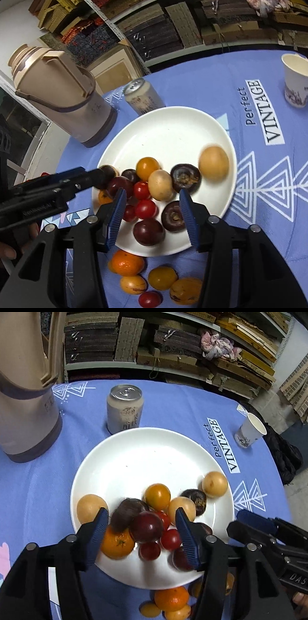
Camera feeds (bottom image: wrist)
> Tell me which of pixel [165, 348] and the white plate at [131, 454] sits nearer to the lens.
The white plate at [131, 454], by the look of it.
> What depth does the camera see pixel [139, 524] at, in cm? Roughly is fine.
The depth is 15 cm.
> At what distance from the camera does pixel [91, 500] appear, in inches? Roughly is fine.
7 in from the camera.
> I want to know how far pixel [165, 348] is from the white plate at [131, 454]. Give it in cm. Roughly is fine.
That's roughly 106 cm.
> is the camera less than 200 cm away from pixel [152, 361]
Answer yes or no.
yes
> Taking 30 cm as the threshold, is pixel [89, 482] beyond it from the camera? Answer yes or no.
no
